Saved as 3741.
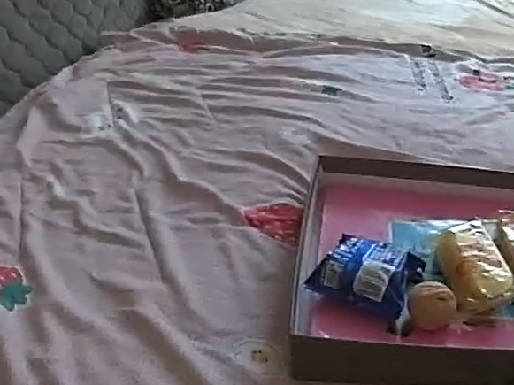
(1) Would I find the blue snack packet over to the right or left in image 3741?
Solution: Right.
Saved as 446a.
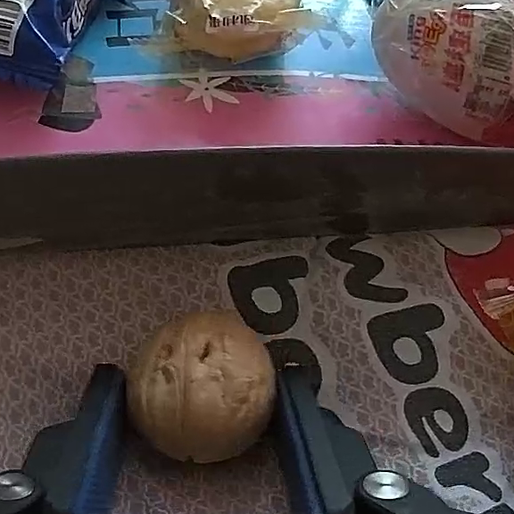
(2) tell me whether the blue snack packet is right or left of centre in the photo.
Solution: Left.
